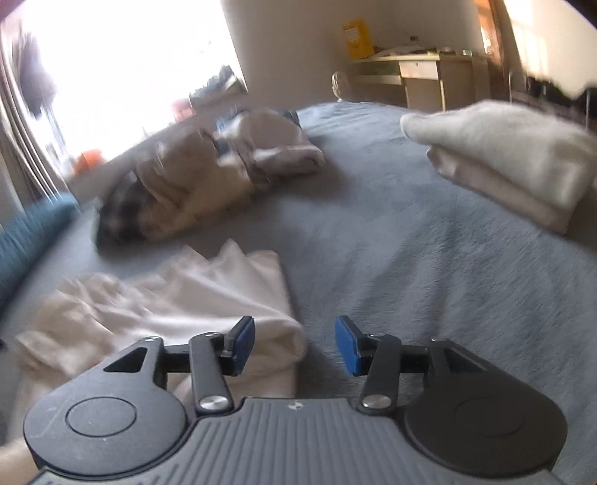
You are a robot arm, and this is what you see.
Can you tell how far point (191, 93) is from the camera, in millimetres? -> 1607 mm
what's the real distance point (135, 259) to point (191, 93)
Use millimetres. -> 1681 mm
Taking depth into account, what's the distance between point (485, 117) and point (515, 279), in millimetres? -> 224 mm
